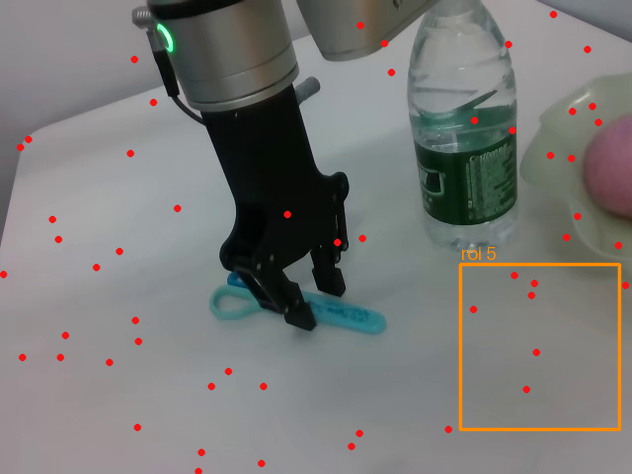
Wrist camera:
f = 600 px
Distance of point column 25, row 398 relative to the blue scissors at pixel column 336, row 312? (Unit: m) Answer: It comes to 0.202 metres.
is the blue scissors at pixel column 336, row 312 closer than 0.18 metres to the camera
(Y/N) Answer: N
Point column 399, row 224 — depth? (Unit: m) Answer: It's about 0.426 metres away.
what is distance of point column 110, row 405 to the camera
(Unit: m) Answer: It's 0.358 metres away.
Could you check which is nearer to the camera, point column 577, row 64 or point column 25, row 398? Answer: Pretty sure it's point column 25, row 398.
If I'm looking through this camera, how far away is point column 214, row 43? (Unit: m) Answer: Its depth is about 0.250 metres.
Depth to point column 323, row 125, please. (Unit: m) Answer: 0.561 metres, roughly.
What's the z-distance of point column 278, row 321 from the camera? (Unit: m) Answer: Approximately 0.380 metres.
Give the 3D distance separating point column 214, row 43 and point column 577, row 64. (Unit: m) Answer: Close to 0.405 metres.
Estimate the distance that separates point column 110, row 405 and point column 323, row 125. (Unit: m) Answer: I'd say 0.315 metres.
